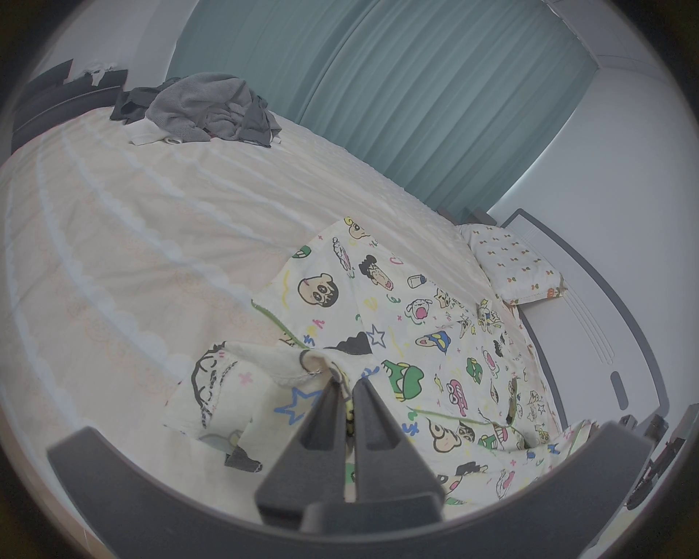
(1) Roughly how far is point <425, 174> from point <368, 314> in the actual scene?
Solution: 1484 millimeters
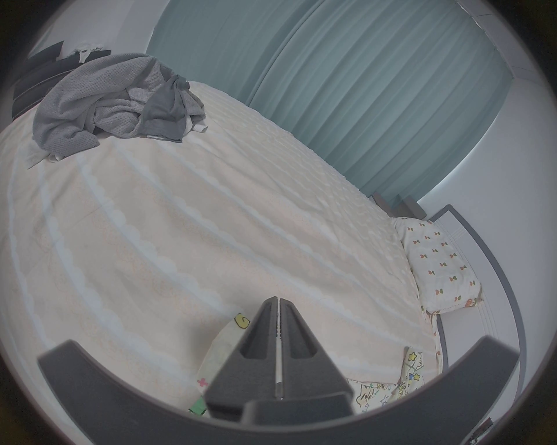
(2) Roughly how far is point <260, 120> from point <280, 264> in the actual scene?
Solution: 761 millimeters
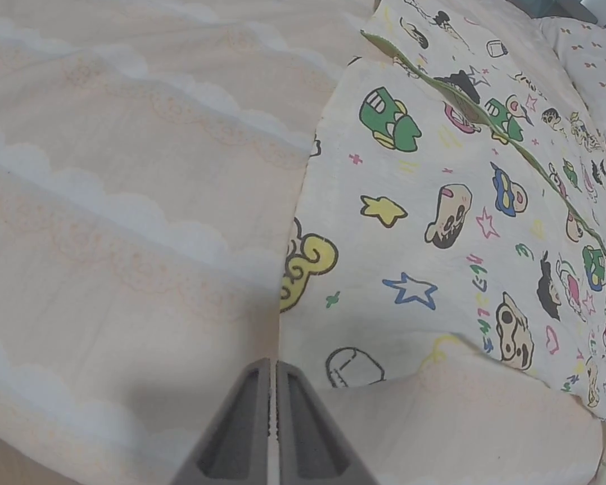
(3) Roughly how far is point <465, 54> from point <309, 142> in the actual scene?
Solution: 266 millimeters
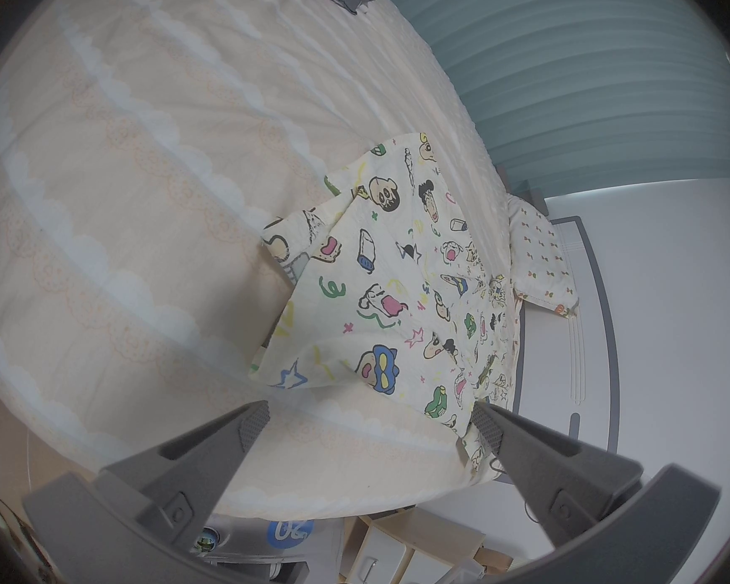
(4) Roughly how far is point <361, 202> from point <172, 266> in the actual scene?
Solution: 137 millimeters
